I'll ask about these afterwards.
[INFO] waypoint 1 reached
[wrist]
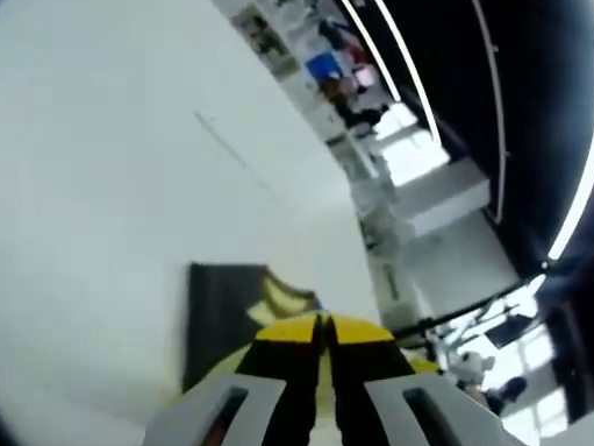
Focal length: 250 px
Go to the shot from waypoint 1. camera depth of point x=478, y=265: 12 ft
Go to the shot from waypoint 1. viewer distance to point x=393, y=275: 15 ft
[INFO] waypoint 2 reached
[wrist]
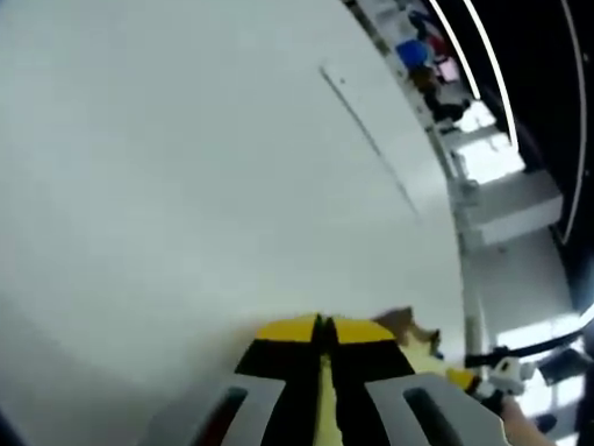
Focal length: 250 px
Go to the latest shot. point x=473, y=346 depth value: 4 ft
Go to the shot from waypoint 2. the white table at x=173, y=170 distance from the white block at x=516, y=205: 15 ft
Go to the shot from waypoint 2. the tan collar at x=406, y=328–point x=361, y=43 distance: 2 ft
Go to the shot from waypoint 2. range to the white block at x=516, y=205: 9 ft
